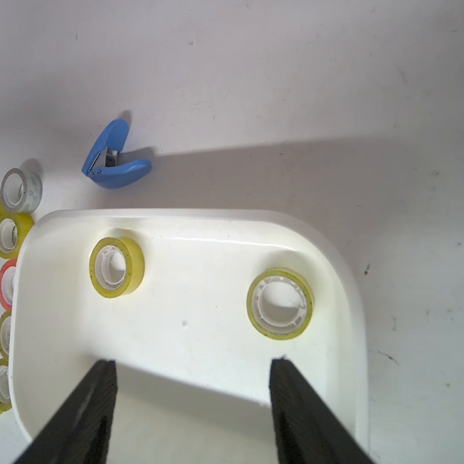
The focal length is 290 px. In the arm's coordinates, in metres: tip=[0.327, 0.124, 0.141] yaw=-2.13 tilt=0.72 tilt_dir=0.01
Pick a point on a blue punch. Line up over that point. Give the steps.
Blue punch: at (111, 175)
Where the gripper would land: (267, 306)
Gap right in the picture ~ -0.129 m
Gap up in the picture ~ 0.097 m
Picture right, in the arm's axes = (cos(yaw), sin(yaw)) = (cos(-2.13), sin(-2.13)) = (-0.531, -0.848)
Picture up, in the arm's axes = (-sin(yaw), cos(yaw)) = (0.848, -0.531)
Move = gap right * picture right + gap up * picture up = -0.129 * (-0.531, -0.848) + 0.097 * (0.848, -0.531) = (0.151, 0.058) m
New position = tip + move = (0.327, 0.124) + (0.151, 0.058) = (0.478, 0.182) m
Length of the move = sqrt(0.151**2 + 0.058**2) = 0.162 m
Lined up to begin with (within 0.02 m)? 0.162 >= 0.02, so no
